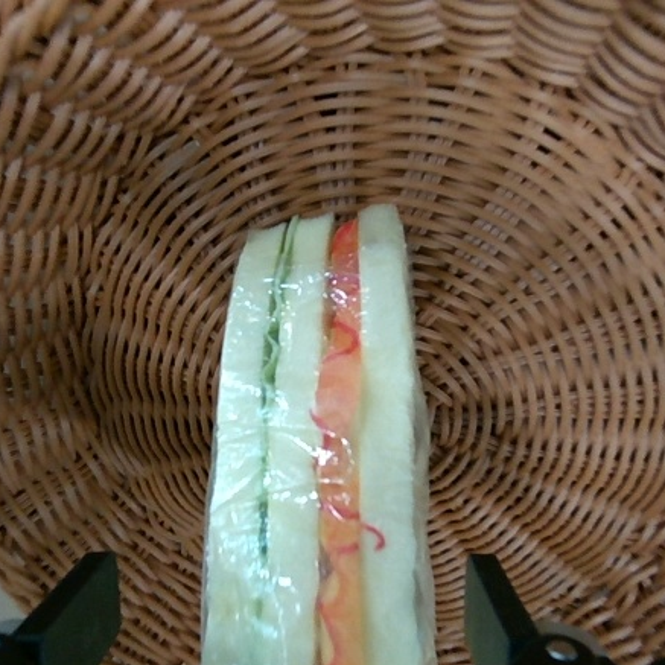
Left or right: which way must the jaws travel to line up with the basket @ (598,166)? From what I can see, right.
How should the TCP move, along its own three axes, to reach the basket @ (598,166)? It's 3.3in right, 4.3in up and 0.8in forward.
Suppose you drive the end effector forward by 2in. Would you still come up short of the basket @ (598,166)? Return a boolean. false
